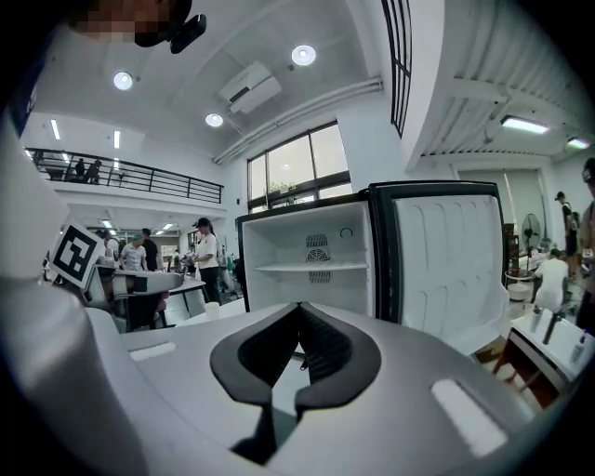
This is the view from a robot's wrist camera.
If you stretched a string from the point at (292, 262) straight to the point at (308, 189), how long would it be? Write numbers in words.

Eleven feet.

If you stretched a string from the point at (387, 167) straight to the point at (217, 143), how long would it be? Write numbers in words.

Eighteen feet.

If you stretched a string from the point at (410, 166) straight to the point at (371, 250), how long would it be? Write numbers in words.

Ten feet.

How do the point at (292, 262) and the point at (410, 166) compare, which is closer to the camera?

The point at (292, 262).

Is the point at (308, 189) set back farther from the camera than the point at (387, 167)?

Yes.

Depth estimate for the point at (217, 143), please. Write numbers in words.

Thirteen feet.

